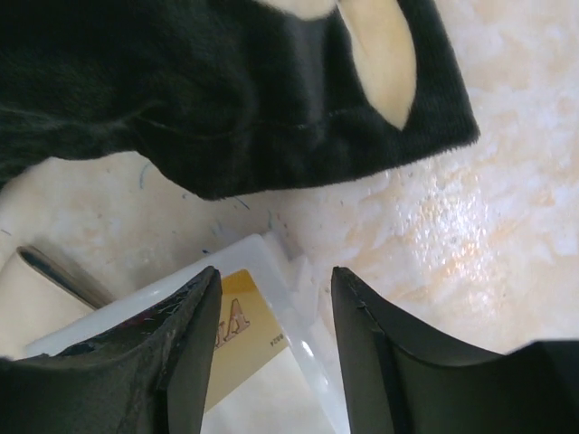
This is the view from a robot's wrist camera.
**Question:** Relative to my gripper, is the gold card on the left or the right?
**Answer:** left

